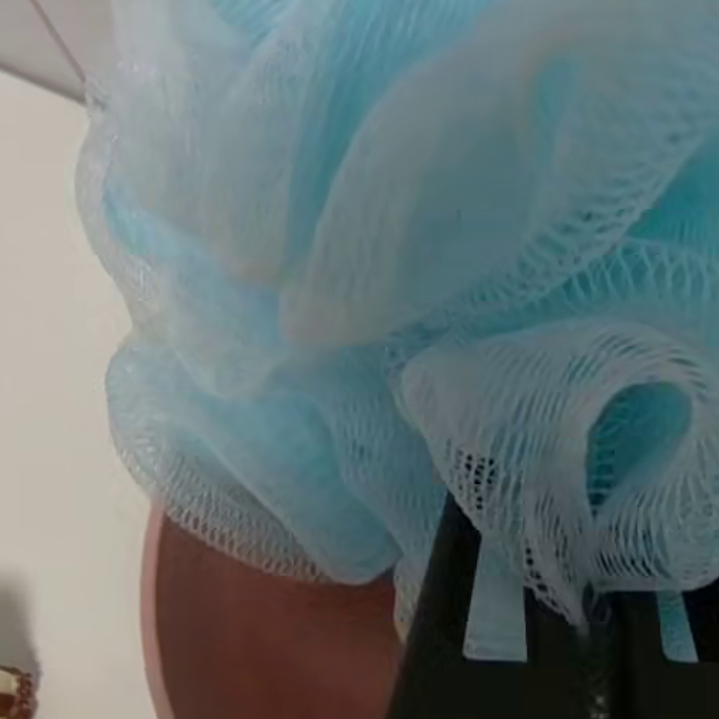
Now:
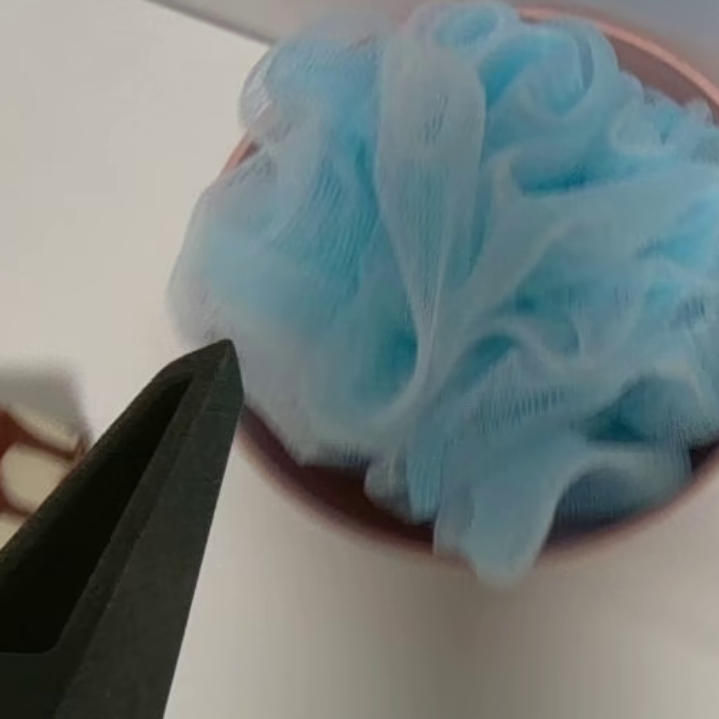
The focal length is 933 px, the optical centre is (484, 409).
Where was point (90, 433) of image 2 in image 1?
[40, 674]
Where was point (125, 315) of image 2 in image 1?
[93, 512]
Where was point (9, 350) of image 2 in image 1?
out of view
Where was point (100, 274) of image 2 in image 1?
[67, 458]
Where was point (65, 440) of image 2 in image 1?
out of view
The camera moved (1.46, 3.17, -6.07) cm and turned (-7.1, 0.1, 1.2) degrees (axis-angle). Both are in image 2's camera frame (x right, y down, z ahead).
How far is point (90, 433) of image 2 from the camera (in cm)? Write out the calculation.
Match in image 1: (40, 674)
Lens distortion: small
Without the rotation = (40, 674) rotated by (7.1, -0.1, -1.2) degrees = (54, 562)
Parallax in y = 562 - 433 = 129 px
Pixels from centre = 562 - 409 = 153 px
Depth = (focal length * move down - pixels from centre * move ahead) / parallax = (933 * 3.17 - 153 * (-6.07)) / 129 = (2957.61 - (-928.71)) / 129 = 3886.32 / 129 = 30.1 cm
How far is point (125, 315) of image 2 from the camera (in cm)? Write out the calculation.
Match in image 1: (93, 512)
Lens distortion: small
Without the rotation = (93, 512) rotated by (7.1, -0.1, -1.2) degrees = (95, 404)
Parallax in y = 404 - 315 = 89 px
Pixels from centre = 404 - 409 = -5 px
Depth = (focal length * move down - pixels from centre * move ahead) / parallax = (933 * 3.17 - (-5) * (-6.07)) / 89 = (2957.61 - 30.35) / 89 = 2927.26 / 89 = 32.9 cm
